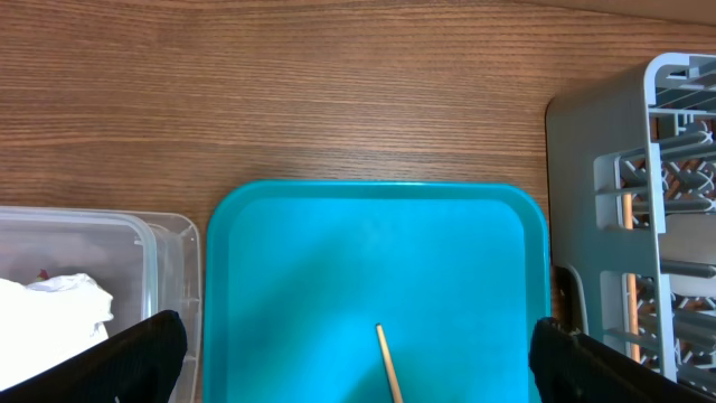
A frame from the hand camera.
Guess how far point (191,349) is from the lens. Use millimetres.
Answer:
292 millimetres
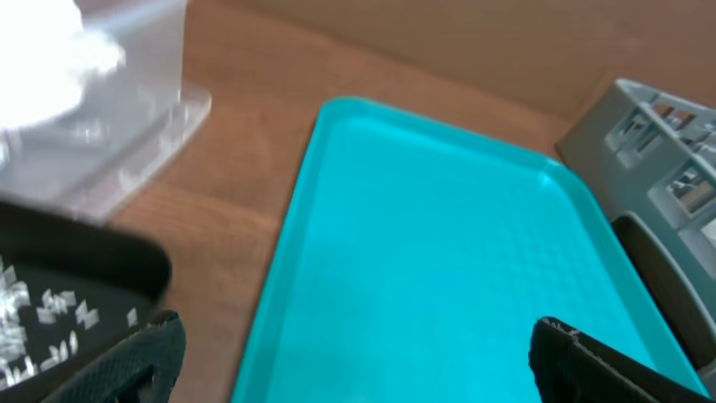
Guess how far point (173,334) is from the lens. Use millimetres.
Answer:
91 millimetres
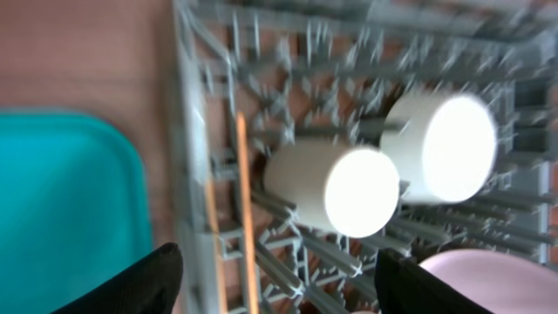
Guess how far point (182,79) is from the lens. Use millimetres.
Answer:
142 millimetres
